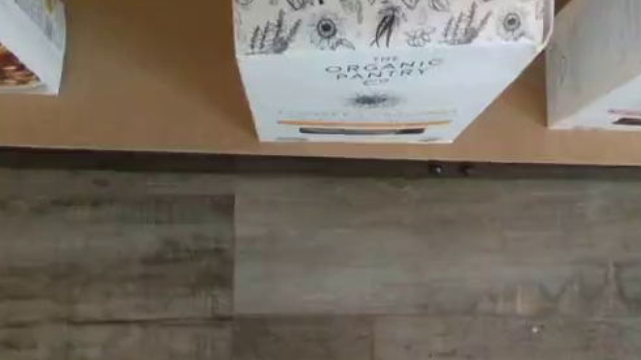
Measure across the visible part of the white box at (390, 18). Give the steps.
Real span ≈ 12.2 cm
Edges: (234, 18), (551, 18)
Span in the image = 551 - 234 = 317 px
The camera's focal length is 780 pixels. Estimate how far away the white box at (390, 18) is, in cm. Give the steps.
Depth = focal length · real span / span in the image = 780 · 12.2 / 317 = 30.0 cm
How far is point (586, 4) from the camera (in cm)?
41.6
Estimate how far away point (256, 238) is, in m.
0.544
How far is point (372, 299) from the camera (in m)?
0.540
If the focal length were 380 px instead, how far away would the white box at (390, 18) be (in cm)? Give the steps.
Depth = focal length · real span / span in the image = 380 · 12.2 / 317 = 14.6 cm
